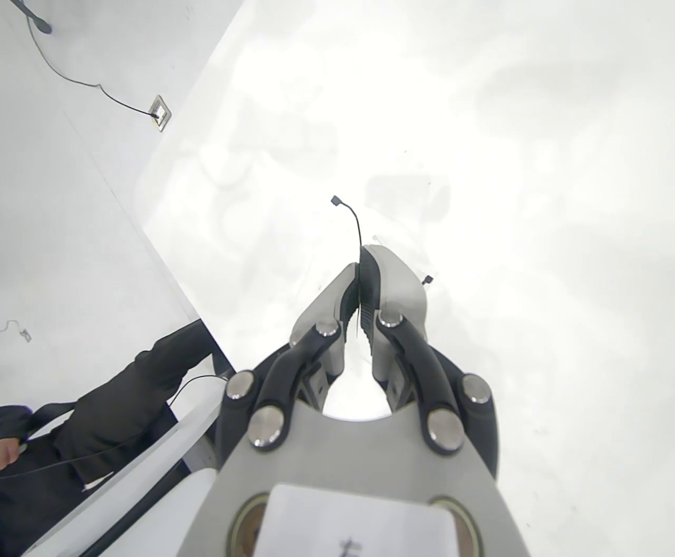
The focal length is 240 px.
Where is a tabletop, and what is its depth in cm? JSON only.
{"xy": [474, 158], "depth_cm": 18.1}
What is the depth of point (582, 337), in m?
0.18
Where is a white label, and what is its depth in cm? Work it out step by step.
Location: (358, 519)
Endpoints: (262, 520), (454, 520)
Size in the image = 454 - 262 = 192 px
Actual size ≈ 3.6 cm
Distance = focal length × actual size / size in the image = 240 × 3.6 / 192 = 4.5 cm
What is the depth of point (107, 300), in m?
1.53
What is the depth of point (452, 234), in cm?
19.6
